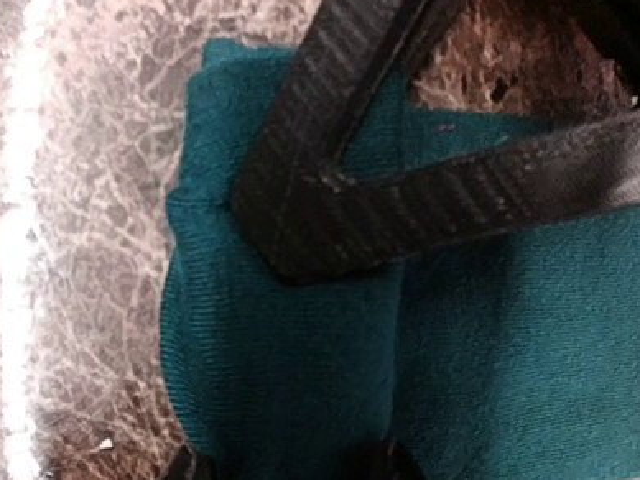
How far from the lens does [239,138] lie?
0.08 meters

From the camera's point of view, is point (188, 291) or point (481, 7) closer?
point (188, 291)

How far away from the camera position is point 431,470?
10.2 centimetres

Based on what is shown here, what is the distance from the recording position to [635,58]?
75 mm

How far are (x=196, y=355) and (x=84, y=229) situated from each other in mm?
28

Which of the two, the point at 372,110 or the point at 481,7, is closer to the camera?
the point at 372,110

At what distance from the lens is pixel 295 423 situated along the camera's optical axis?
0.286 ft

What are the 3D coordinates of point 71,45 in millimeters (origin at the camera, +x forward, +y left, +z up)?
(85, 41, 33)

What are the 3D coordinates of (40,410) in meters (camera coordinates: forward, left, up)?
(0.085, 0.048, -0.029)

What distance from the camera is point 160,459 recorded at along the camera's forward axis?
9.1 centimetres

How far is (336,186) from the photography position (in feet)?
0.23

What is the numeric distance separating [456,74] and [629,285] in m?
0.06

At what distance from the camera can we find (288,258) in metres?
0.07

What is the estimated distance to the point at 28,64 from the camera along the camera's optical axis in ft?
0.27

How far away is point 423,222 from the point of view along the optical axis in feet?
0.21

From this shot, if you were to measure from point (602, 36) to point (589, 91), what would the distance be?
32 mm

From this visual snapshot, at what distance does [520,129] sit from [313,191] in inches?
2.21

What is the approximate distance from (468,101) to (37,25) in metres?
0.08

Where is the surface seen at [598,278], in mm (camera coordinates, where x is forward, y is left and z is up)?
(109, -58, -7)

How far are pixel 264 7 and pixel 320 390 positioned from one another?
66 mm

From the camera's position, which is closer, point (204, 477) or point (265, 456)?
point (204, 477)
